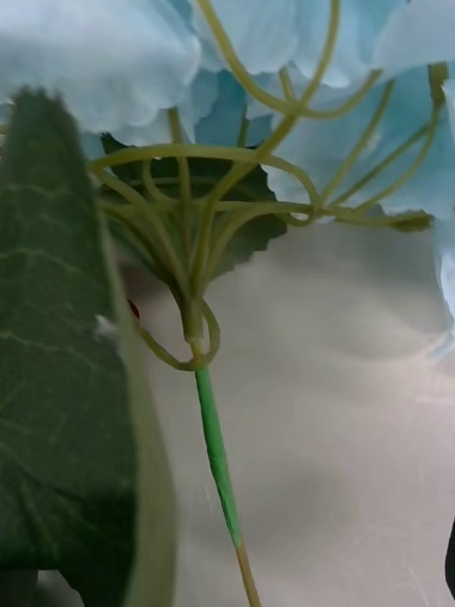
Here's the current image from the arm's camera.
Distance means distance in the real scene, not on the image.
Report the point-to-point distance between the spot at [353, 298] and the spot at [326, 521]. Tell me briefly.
That's roughly 6.8 centimetres.

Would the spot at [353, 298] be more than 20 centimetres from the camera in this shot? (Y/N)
N

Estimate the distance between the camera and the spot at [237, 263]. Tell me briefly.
About 13.6 centimetres.

